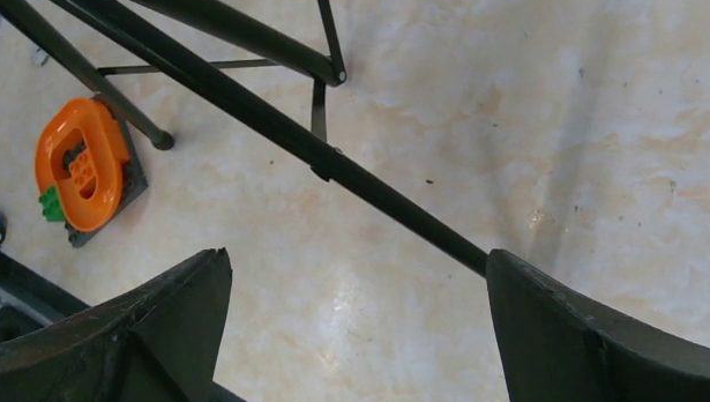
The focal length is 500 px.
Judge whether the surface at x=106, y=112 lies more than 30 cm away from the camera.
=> Yep
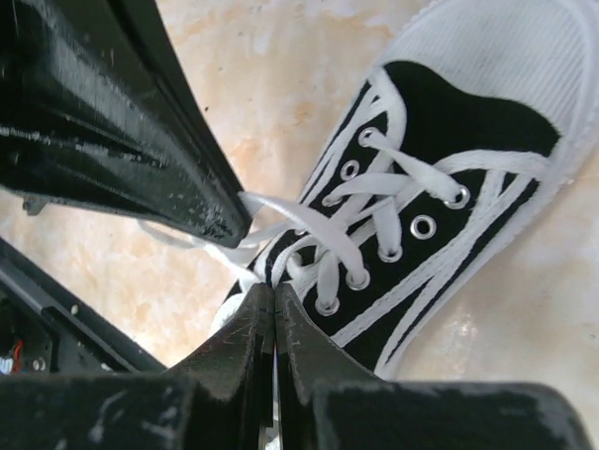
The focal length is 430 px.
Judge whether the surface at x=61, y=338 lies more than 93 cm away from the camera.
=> Nope
